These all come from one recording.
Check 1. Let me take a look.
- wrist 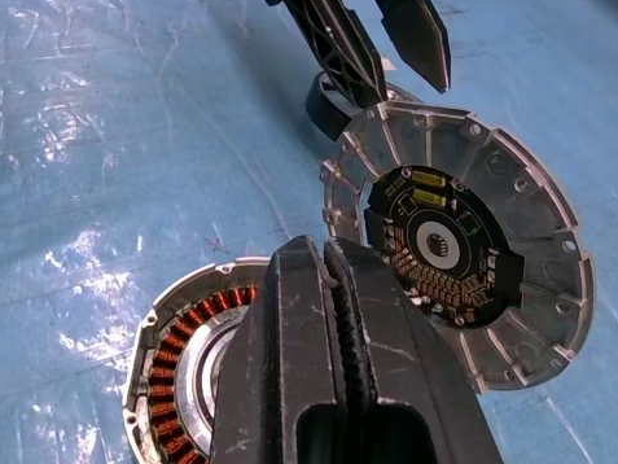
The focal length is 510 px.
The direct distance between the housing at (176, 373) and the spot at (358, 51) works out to 16 centimetres.
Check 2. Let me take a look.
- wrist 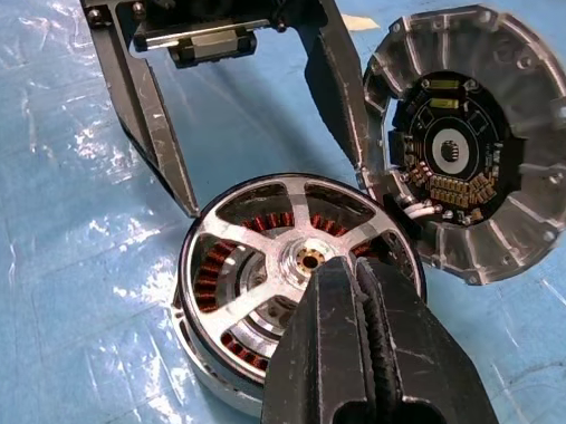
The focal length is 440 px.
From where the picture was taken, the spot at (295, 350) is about 7 centimetres away.
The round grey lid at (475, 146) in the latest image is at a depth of 14 centimetres.
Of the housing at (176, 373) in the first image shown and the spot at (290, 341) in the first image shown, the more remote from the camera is the housing at (176, 373) in the first image shown.
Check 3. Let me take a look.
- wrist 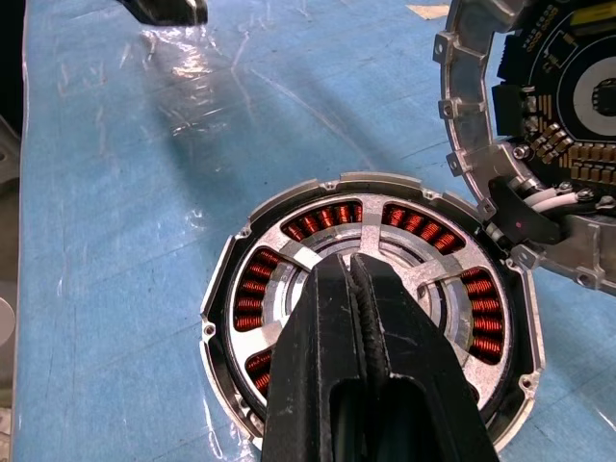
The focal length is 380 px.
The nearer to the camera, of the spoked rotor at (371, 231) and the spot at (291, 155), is the spoked rotor at (371, 231).
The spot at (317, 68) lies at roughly 23 centimetres from the camera.
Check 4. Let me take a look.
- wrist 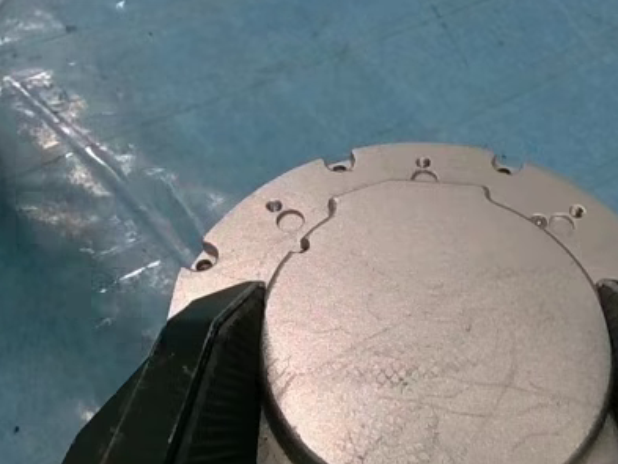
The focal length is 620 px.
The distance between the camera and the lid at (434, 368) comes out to 9 centimetres.
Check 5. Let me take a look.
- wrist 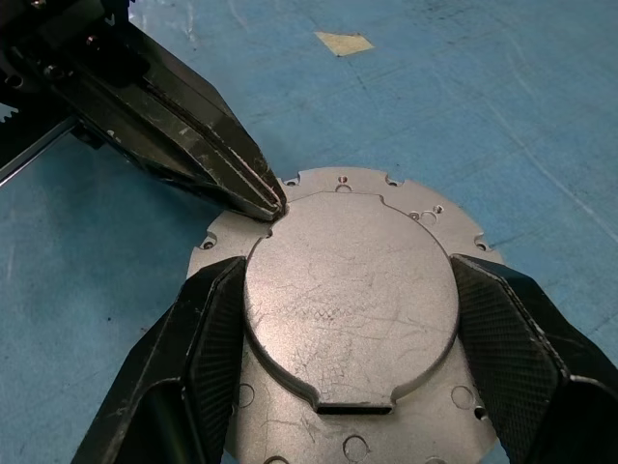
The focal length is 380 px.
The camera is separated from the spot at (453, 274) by 10 centimetres.
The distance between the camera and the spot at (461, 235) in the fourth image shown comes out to 10 centimetres.
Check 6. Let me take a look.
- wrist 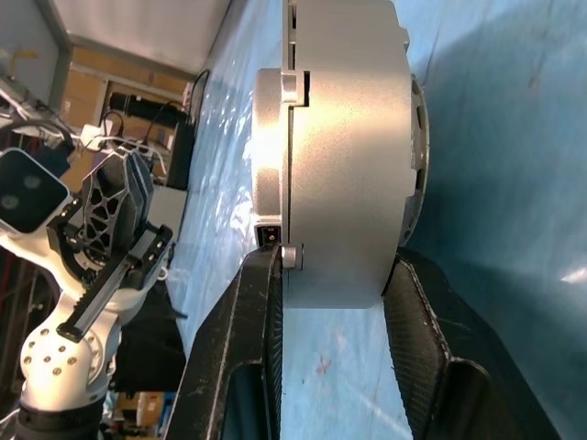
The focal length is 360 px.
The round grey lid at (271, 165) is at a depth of 9 centimetres.
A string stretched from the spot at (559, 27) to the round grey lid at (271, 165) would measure 8 centimetres.
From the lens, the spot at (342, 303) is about 10 centimetres away.
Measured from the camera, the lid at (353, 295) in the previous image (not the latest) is 9 centimetres away.
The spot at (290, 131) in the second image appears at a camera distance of 26 centimetres.
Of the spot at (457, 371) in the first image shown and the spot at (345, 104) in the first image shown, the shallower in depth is the spot at (457, 371) in the first image shown.
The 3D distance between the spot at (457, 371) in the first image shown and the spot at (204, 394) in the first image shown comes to 12 centimetres.
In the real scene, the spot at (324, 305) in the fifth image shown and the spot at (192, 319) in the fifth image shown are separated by 3 centimetres, point to point.
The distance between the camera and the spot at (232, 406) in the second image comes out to 16 centimetres.
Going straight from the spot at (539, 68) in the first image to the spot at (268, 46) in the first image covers 21 centimetres.
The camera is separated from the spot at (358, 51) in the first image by 23 centimetres.
